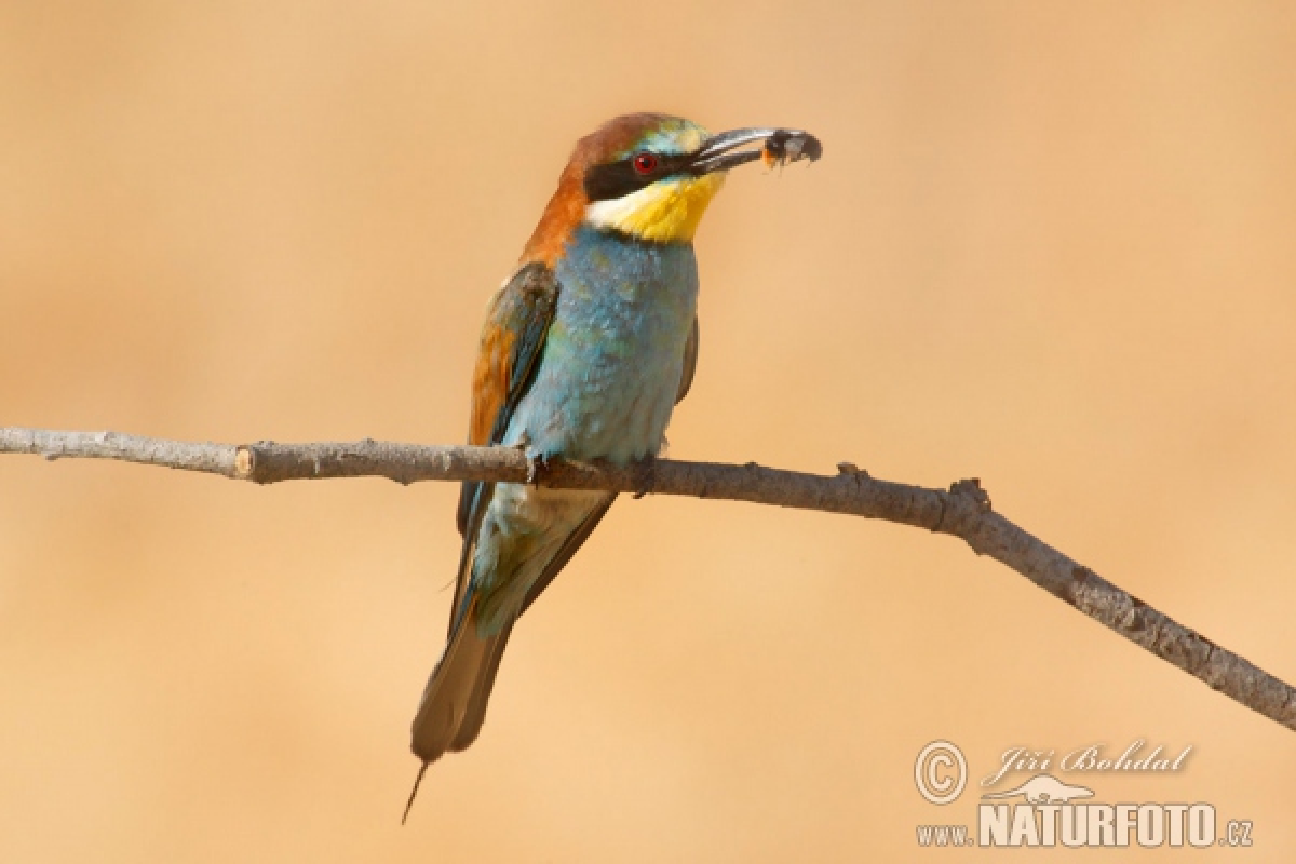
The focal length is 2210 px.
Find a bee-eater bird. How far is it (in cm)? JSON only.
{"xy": [575, 374], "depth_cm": 68.9}
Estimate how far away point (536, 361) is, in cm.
70.3
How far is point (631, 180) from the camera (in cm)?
70.3
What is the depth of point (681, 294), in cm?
70.4
